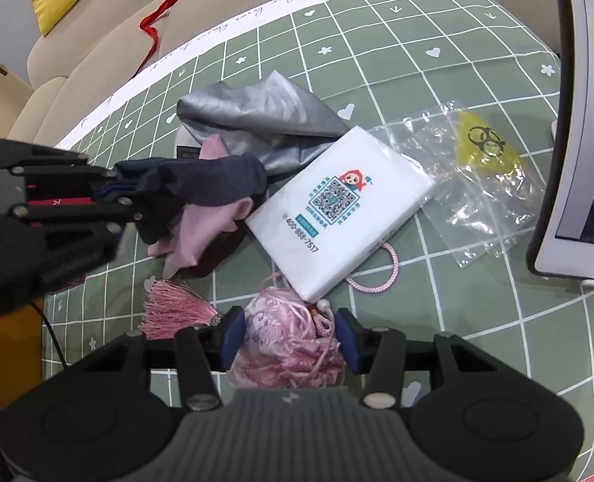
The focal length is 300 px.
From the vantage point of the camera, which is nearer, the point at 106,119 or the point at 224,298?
the point at 224,298

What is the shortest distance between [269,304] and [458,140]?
163 millimetres

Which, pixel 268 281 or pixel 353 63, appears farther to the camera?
pixel 353 63

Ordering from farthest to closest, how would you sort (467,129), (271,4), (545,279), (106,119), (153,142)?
(106,119)
(271,4)
(153,142)
(467,129)
(545,279)

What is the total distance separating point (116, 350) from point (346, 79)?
0.827 ft

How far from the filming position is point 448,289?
15.1 centimetres

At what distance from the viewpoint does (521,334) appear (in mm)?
126

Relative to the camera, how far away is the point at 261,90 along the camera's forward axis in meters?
0.18

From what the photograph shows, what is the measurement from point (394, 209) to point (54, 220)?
0.18 m

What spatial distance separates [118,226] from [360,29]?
291 mm

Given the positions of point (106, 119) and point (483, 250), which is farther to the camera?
point (106, 119)

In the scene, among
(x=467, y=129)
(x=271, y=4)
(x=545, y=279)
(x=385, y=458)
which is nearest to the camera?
(x=385, y=458)

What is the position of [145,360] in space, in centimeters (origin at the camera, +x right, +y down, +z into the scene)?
(-4.4, 3.5, 7.5)

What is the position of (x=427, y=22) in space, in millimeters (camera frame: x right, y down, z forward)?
(134, -223, 225)

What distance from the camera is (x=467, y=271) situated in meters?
0.15

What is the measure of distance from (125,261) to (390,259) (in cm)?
23.9

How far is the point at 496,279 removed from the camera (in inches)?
5.59

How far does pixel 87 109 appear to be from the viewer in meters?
0.52

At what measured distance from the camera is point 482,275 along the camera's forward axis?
14.6 centimetres

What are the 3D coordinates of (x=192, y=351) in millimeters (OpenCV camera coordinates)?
(-29, 31, 77)

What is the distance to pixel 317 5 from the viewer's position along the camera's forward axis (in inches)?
11.82

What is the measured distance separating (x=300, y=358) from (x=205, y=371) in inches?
2.44

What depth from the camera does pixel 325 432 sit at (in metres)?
0.04
